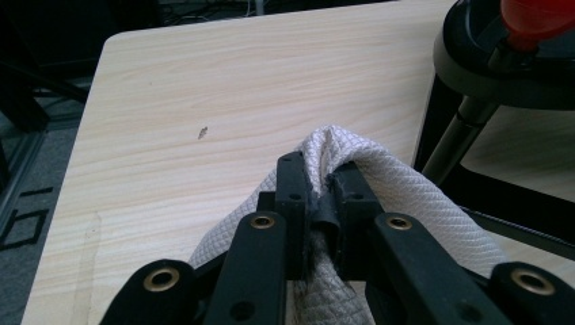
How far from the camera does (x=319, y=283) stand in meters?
0.08

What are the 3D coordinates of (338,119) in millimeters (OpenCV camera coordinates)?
(48, -40, 273)

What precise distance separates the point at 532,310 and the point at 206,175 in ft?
0.69

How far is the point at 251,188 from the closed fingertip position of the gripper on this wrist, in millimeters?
117

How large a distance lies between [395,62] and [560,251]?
0.23 meters

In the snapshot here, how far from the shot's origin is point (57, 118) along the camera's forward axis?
118.0cm

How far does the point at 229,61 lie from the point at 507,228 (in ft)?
0.99

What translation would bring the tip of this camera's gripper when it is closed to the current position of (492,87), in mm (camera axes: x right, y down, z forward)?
(85, -42, 21)

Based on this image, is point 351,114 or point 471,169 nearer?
point 471,169

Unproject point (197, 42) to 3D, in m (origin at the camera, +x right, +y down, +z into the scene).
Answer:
(-0.112, -0.151, 0.366)

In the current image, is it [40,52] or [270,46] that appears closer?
[270,46]

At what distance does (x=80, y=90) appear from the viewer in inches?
43.98

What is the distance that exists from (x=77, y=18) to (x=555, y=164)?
1508mm

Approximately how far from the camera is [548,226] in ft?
0.62

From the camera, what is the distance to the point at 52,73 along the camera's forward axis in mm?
1268

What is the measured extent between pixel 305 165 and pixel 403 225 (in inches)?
1.63

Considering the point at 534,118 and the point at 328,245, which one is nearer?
the point at 328,245

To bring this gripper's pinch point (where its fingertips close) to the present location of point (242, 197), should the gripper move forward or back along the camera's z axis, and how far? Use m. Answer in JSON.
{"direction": "forward", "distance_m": 0.107}

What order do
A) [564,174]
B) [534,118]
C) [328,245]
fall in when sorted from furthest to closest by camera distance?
[534,118], [564,174], [328,245]

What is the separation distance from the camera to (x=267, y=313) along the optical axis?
4.8cm

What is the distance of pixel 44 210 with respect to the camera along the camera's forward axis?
0.92 m

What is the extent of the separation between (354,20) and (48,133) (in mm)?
1267

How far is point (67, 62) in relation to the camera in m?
1.26

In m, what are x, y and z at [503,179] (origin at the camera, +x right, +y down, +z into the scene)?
(0.170, 0.013, 0.229)

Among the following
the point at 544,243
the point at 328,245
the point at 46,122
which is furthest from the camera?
the point at 46,122

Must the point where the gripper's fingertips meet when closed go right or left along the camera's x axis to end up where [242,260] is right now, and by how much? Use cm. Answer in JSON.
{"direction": "left", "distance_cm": 1.9}

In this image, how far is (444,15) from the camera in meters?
0.41
